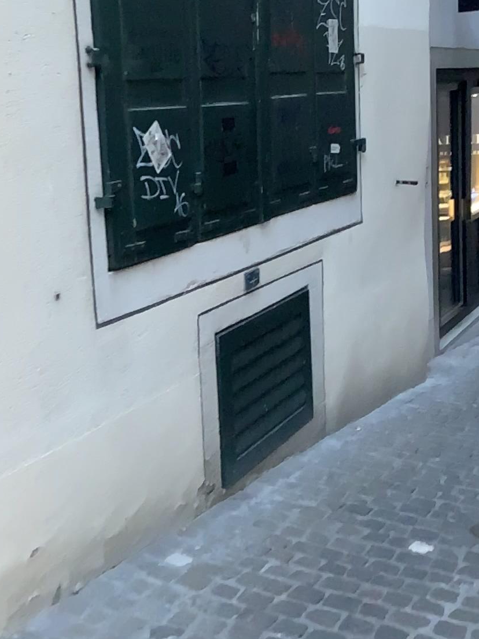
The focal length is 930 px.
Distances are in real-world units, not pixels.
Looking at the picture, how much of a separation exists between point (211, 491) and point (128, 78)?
163 cm

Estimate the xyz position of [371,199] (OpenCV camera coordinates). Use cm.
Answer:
(68, -62, 481)

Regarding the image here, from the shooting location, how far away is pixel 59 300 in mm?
2688

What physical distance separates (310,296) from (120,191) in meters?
1.55

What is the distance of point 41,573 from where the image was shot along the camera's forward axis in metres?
2.71

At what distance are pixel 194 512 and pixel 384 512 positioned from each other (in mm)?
731

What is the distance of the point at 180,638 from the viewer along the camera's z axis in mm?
2619

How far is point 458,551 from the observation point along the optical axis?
330 centimetres

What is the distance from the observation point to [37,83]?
99.1 inches

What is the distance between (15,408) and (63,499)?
369 mm

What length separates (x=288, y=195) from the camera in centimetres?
396

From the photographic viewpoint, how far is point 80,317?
9.15 feet

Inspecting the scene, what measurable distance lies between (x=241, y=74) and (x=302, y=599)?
1.88m

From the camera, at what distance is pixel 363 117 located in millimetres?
4628

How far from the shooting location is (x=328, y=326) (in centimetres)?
447

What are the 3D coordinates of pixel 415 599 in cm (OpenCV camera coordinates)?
(53, 85, 293)

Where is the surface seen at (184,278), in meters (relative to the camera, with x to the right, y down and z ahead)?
(-0.19, -0.15, 3.29)

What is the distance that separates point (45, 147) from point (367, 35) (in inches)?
101
